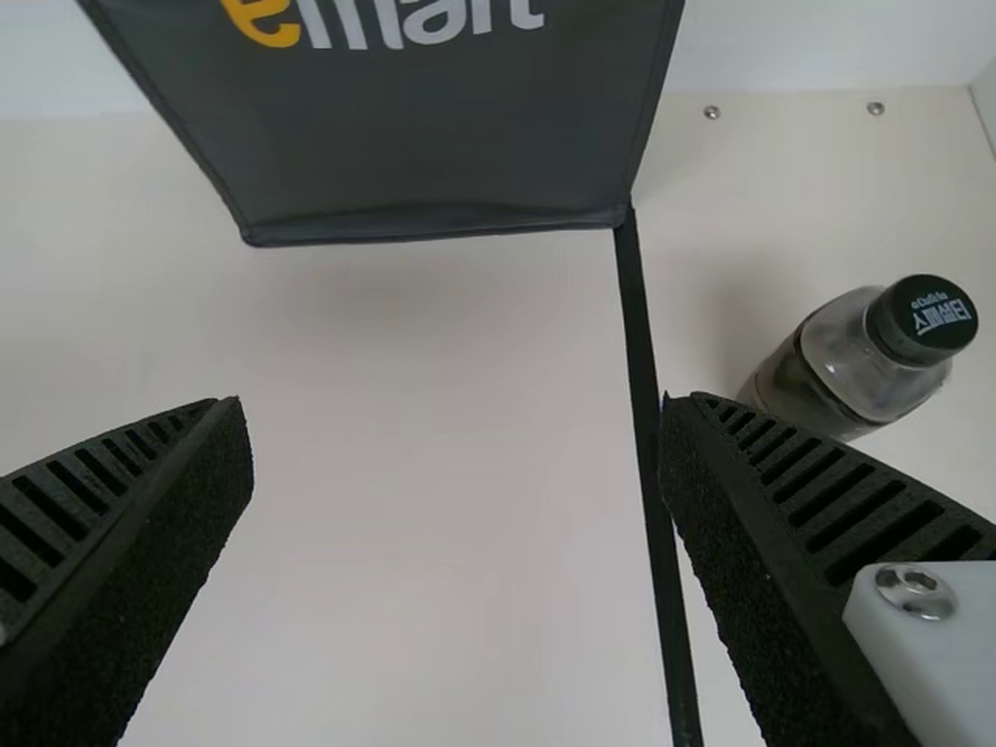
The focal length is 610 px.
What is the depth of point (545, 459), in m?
0.41
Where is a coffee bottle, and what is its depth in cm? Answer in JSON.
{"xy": [853, 361], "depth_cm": 29.3}
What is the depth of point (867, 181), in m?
0.49
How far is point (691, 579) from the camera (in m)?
0.38
